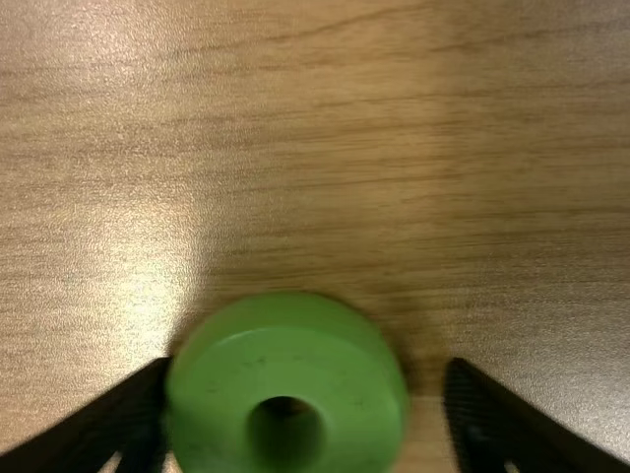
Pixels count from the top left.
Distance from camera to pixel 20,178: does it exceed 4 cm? Yes
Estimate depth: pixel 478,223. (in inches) 3.5 in.
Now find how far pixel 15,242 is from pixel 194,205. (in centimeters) Around 4.5 cm, point to point.
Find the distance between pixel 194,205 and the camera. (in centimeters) That's 8.8 cm.
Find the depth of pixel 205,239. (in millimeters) Looks like 90 mm.
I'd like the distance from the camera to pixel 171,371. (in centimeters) I'd say 8.0 cm.
